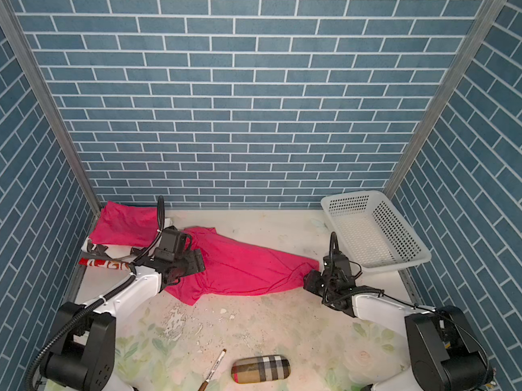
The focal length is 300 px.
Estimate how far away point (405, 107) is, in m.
0.944
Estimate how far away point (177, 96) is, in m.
0.906
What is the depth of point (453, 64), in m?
0.835
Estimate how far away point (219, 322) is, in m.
0.924
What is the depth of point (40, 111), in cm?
90.2
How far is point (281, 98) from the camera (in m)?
0.913
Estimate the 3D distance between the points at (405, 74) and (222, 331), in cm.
93.8
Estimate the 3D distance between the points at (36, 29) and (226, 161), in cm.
64.5
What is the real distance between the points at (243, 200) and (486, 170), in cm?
77.4
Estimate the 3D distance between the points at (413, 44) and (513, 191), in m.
0.462
